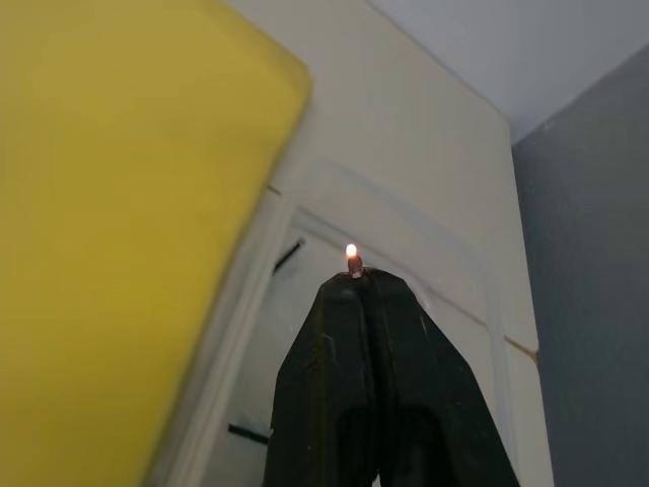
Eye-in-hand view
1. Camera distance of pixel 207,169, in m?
0.220 m
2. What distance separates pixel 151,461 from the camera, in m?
0.146 m
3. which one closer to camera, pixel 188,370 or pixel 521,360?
pixel 188,370
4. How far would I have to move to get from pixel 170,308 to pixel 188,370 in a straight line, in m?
0.028 m
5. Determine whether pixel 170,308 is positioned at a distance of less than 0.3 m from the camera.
yes
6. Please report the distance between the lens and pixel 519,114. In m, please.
0.589 m
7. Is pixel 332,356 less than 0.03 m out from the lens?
no
